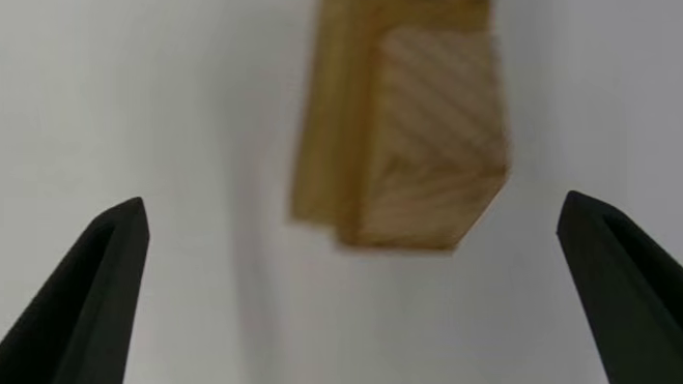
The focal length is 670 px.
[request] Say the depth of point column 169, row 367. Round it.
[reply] 9 inches.
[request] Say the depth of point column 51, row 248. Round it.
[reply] 8 inches.
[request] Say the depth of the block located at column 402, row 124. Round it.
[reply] 6 inches.
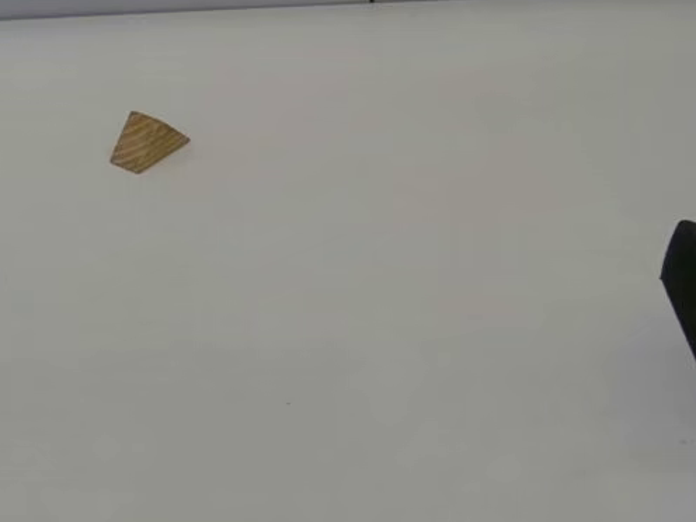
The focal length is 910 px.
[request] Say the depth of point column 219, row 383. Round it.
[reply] 15 inches.
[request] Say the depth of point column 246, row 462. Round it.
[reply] 14 inches.
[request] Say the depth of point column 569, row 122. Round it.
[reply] 23 inches.
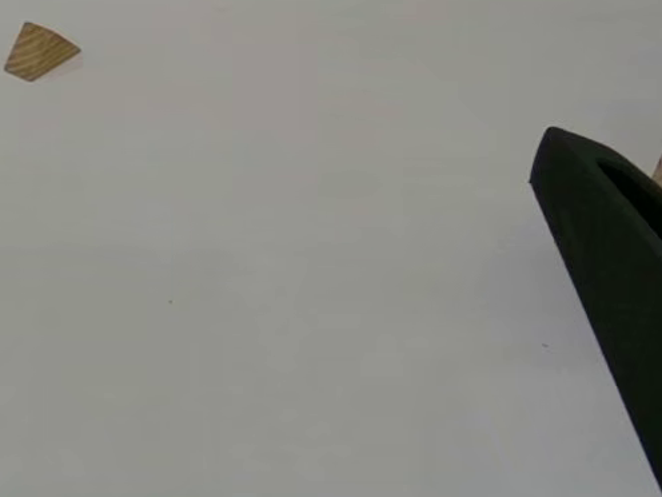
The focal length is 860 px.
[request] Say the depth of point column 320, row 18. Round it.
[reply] 23 inches.
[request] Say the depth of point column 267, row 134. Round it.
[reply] 19 inches.
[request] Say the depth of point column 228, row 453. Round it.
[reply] 13 inches.
